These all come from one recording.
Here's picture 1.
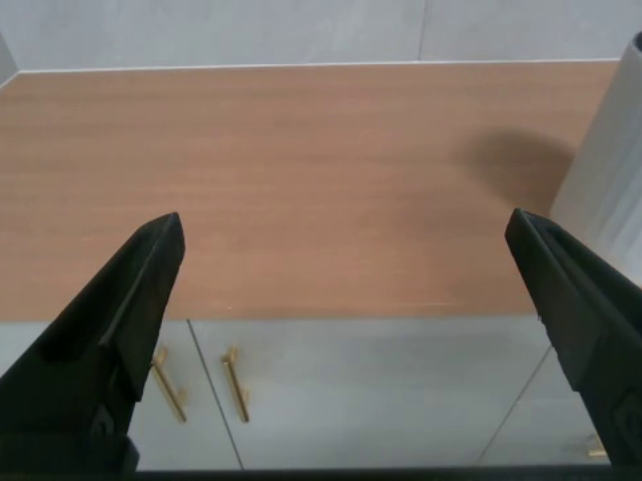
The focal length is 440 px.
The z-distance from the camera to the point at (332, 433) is 66.8 cm.
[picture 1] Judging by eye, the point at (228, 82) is 80.4 cm from the camera.
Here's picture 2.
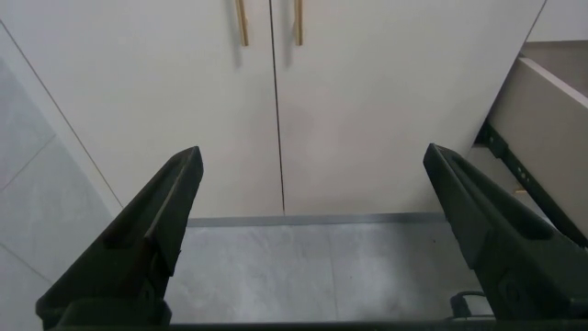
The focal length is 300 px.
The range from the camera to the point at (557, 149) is 44.5 cm.
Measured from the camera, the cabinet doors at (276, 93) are 54.2 cm away.
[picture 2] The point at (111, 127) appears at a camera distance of 58.4 cm.
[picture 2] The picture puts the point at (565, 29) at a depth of 46.7 cm.
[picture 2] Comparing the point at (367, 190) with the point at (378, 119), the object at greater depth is the point at (367, 190).
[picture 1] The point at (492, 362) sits 51.1 cm from the camera.
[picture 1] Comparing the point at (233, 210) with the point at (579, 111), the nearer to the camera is the point at (233, 210).
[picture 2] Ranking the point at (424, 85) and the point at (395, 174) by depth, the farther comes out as the point at (395, 174).
